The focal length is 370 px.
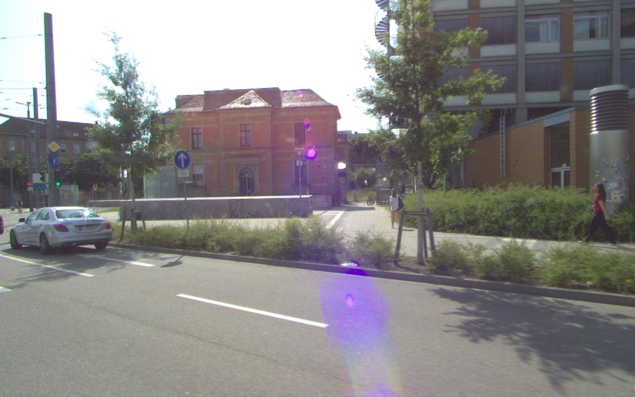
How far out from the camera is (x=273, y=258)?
9431 mm

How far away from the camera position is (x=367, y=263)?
830 centimetres

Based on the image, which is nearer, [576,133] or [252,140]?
[576,133]

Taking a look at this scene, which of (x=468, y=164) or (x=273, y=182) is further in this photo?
(x=273, y=182)

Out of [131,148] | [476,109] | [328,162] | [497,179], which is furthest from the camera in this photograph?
[328,162]

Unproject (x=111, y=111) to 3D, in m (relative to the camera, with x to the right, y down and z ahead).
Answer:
(-8.00, -3.23, 14.72)

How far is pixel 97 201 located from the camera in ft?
252

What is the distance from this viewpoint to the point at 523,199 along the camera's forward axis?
12263mm

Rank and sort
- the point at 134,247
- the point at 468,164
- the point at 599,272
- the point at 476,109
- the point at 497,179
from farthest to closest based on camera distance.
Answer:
the point at 468,164 > the point at 497,179 > the point at 134,247 > the point at 476,109 > the point at 599,272

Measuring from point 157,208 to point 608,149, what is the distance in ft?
83.7

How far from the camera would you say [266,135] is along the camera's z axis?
139ft

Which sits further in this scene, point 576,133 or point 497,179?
point 497,179

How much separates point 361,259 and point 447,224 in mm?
6361

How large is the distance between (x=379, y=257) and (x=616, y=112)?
8.56 meters

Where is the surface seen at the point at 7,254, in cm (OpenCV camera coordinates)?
(-949, 166, 1166)

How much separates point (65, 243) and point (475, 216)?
1308cm

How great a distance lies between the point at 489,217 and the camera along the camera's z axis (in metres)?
12.4

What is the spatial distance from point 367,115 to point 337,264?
10.7 feet

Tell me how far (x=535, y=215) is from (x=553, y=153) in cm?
1040

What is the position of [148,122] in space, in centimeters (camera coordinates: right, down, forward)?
(-651, -279, 1459)

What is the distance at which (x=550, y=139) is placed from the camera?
19.6 m

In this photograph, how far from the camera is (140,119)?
47.0 feet

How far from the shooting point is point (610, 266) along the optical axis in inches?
233
